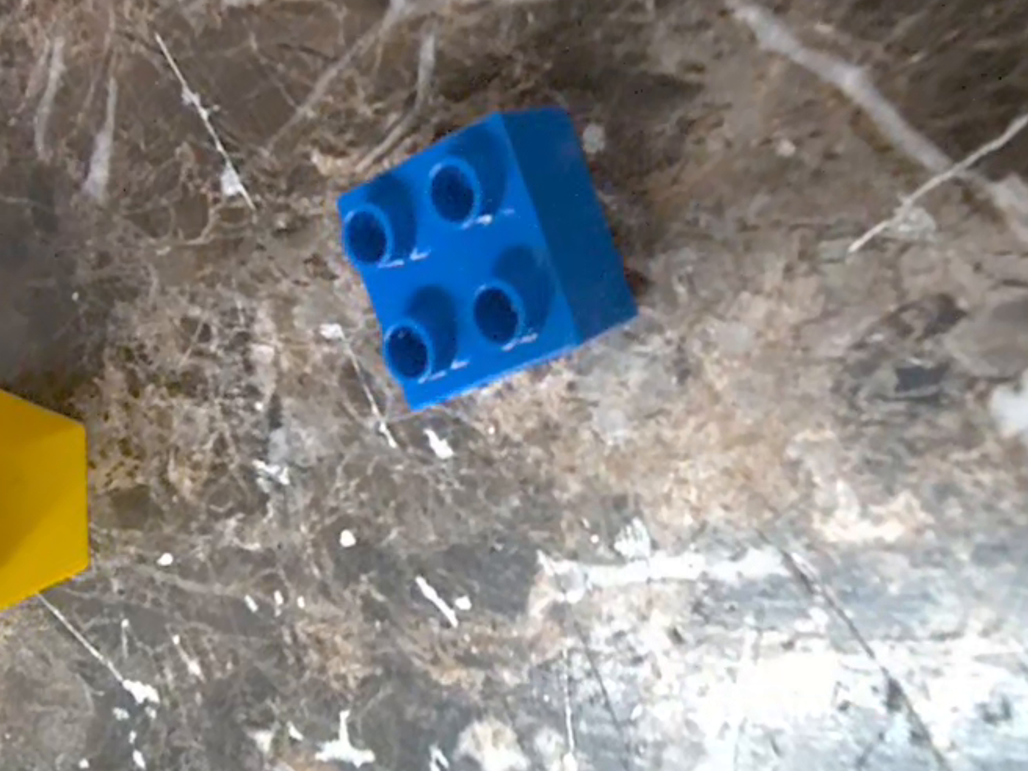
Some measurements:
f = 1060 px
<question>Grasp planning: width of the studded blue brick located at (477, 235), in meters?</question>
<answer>Edge to edge, the studded blue brick located at (477, 235) spans 0.036 meters.</answer>
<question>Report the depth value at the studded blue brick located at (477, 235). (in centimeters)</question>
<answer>The depth of the studded blue brick located at (477, 235) is 14.4 centimeters.</answer>
